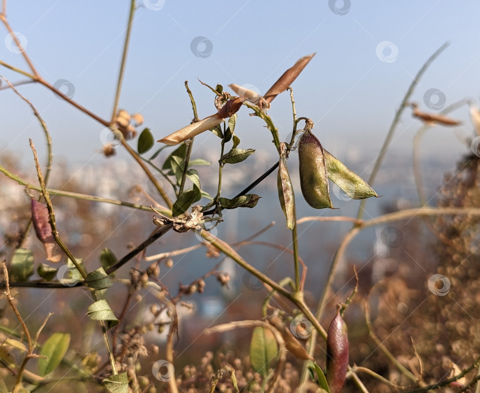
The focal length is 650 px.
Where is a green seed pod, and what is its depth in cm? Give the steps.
Pixel: (285, 189)
Endpoints: (280, 143), (291, 229)
Apparent size = sqrt((291 - 280)^2 + (229 - 143)^2) = 87 px
Real size: about 2.4 cm
Distance from the camera = focal length * real size / apparent size = 650 * 2.4 / 87 = 17.9 cm
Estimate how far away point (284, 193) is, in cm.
18.0
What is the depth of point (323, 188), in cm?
18.1
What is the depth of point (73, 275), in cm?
21.8
